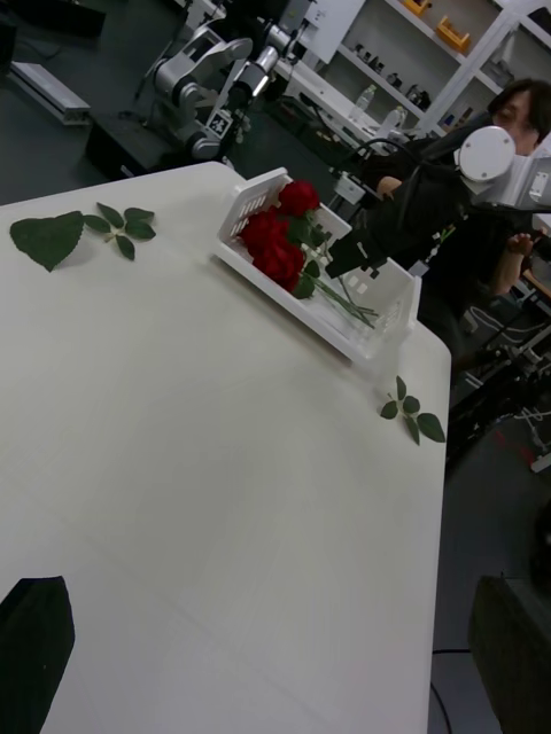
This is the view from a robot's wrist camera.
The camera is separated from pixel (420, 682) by 0.453 m.
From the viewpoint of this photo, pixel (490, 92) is 4.579 m away.
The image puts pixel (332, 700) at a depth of 0.393 m.
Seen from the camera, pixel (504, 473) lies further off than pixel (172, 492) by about 2.146 m.
